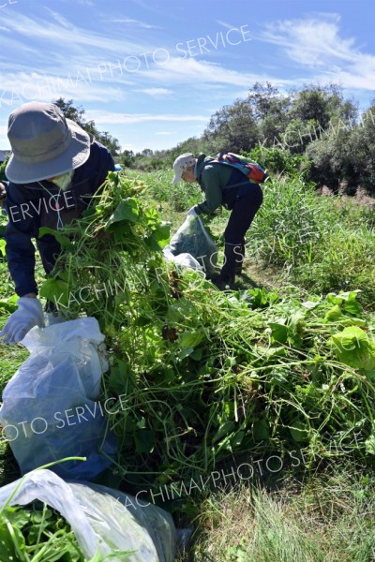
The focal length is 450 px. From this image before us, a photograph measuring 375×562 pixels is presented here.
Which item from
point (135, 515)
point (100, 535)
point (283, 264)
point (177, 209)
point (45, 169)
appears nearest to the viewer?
point (100, 535)

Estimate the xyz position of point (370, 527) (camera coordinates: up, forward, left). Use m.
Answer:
(-0.83, 1.51, -0.62)

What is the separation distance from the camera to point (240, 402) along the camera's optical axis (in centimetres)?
189

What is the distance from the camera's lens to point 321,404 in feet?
6.09

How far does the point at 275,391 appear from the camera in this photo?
1.94 m

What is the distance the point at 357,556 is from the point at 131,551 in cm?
75

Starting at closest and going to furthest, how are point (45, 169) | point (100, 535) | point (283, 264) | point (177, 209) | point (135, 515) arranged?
point (100, 535) → point (135, 515) → point (45, 169) → point (283, 264) → point (177, 209)

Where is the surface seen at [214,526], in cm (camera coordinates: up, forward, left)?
(-88, 162, -10)

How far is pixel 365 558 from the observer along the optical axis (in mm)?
1401

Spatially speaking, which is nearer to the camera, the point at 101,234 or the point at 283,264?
the point at 101,234

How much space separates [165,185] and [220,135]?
5.34 metres

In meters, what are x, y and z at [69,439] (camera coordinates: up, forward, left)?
(-0.60, 1.70, 0.44)

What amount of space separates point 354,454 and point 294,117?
10511mm

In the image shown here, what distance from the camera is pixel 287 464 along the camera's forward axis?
1.83m

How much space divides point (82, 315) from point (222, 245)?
3096mm

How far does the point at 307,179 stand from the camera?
811cm

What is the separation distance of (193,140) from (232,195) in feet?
51.2

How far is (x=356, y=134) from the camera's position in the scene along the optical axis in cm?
785

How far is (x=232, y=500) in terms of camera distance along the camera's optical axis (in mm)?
1704

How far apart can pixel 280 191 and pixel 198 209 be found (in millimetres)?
1528

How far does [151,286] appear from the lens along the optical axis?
182 cm

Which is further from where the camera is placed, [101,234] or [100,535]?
[101,234]

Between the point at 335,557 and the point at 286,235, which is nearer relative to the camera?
the point at 335,557
